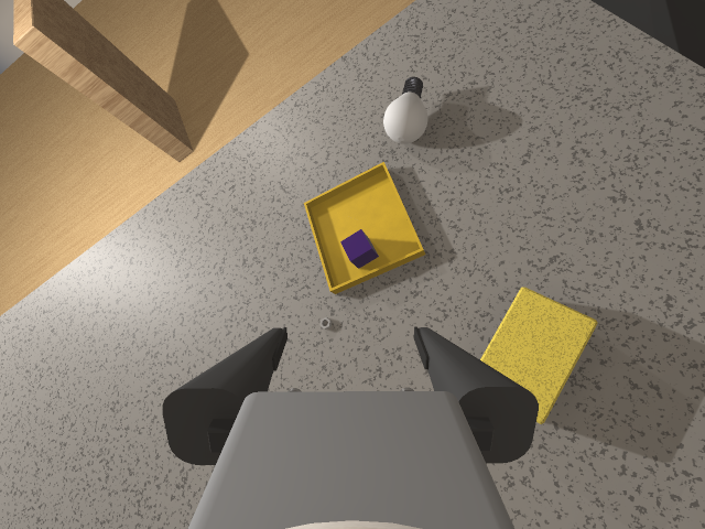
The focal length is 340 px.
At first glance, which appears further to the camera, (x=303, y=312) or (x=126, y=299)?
(x=126, y=299)

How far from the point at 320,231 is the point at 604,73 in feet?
1.305

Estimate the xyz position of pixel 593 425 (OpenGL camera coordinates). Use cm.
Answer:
(22.0, -14.7, -31.1)

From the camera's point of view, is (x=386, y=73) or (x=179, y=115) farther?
(x=179, y=115)

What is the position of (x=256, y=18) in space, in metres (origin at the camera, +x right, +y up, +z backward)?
(-0.646, 1.649, -2.286)

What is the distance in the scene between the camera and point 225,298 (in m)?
0.506

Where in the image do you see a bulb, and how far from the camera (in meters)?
(407,114), 0.424 meters

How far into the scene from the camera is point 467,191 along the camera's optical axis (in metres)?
0.423

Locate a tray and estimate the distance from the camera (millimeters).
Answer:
(367, 212), 461 millimeters

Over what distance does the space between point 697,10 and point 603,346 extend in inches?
25.20

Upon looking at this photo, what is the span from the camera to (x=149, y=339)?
0.533m

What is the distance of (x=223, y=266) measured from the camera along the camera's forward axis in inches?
20.71

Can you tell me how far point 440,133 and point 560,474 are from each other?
1.323 feet

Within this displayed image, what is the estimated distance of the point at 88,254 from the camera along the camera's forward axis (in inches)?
25.77

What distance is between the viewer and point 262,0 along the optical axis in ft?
7.618

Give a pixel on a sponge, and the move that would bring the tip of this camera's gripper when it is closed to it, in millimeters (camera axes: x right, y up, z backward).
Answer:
[539,346], offset (171, -40, -135)

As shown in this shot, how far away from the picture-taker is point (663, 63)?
0.387 metres

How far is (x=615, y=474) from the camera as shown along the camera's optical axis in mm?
296

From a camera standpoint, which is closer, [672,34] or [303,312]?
[303,312]

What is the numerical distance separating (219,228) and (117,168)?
2327mm

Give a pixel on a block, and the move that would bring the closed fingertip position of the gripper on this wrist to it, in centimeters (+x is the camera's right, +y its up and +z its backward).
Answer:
(359,249), offset (1.0, 5.3, -23.8)

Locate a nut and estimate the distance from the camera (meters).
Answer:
[323,322], 0.434 meters
